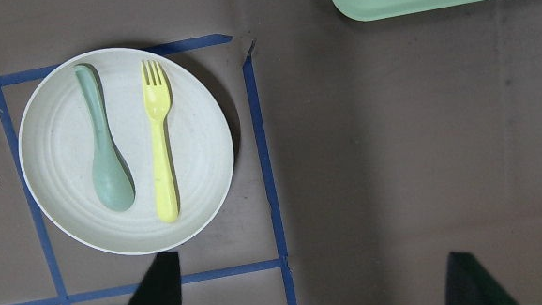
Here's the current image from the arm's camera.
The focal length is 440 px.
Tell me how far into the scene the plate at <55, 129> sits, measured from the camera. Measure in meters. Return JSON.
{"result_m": 0.427}
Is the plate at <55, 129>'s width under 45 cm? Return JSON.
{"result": true}
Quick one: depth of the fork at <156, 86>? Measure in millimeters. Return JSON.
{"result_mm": 410}
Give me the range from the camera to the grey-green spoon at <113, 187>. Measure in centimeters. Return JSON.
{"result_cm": 43.3}
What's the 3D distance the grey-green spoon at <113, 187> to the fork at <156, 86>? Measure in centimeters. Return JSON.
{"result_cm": 11.1}
